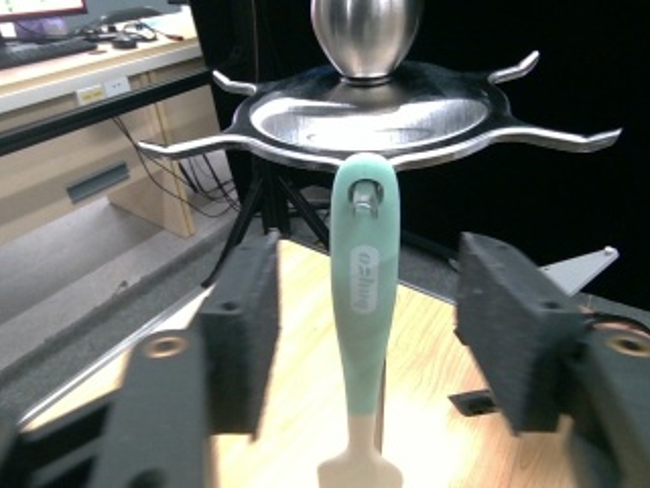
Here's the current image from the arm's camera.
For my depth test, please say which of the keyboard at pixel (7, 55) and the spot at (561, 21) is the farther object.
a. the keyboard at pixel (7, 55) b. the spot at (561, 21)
a

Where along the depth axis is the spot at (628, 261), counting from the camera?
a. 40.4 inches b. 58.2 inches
a

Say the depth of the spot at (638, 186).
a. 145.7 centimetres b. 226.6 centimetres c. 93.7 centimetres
c

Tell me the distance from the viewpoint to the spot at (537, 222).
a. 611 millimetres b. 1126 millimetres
b

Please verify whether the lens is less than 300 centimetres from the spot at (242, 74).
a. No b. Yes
b

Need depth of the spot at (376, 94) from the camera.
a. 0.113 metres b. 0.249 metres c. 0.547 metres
a

